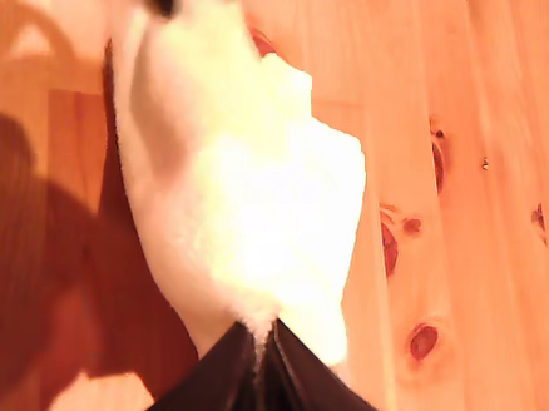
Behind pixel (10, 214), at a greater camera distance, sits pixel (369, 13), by 5.1 in.
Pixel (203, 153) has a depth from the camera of 6.1 in.
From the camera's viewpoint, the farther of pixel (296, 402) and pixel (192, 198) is pixel (192, 198).
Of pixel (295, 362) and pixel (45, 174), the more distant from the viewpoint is pixel (45, 174).
